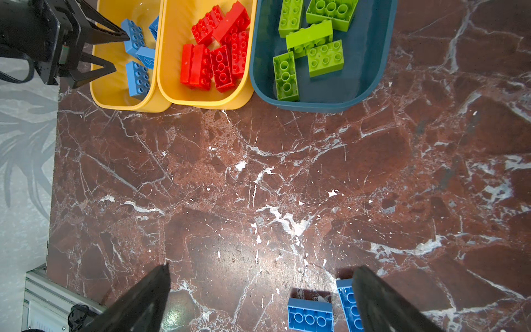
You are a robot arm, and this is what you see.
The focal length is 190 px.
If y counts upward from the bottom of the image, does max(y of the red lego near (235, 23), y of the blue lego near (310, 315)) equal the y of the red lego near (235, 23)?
yes
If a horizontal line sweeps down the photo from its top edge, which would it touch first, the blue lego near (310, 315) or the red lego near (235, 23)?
the red lego
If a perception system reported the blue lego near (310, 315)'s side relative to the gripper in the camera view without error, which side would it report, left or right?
right
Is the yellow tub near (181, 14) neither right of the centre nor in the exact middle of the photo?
yes
